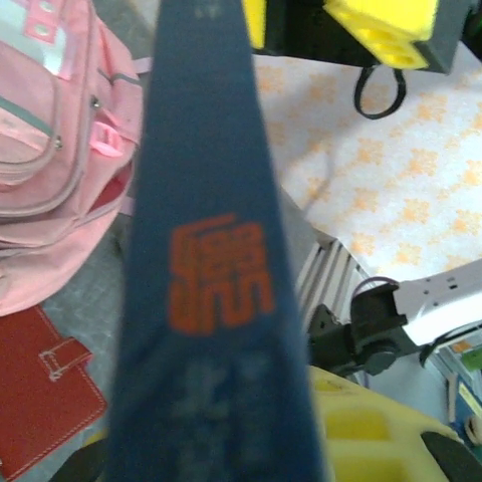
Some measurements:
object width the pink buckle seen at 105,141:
31 mm
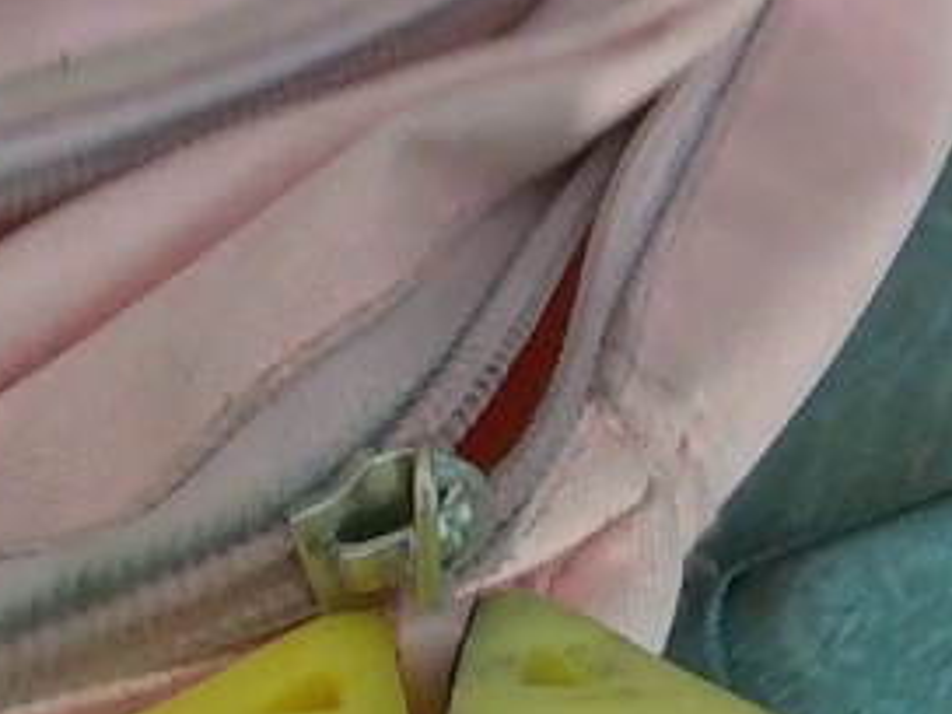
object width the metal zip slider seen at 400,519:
13 mm
